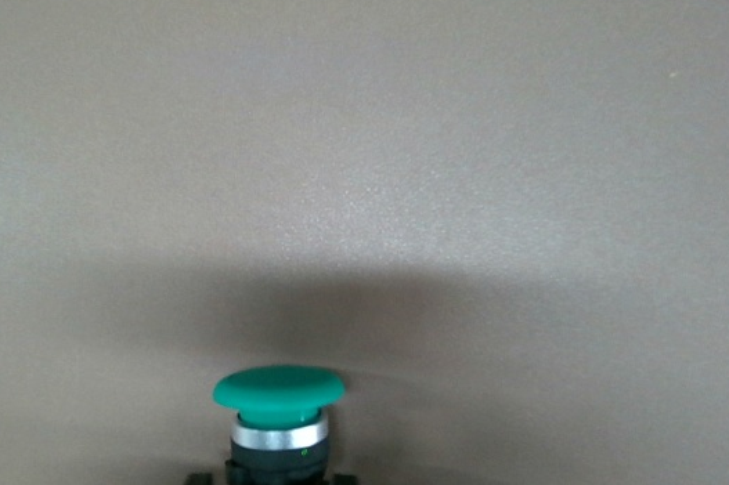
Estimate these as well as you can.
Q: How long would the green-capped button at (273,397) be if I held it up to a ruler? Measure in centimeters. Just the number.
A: 3.6
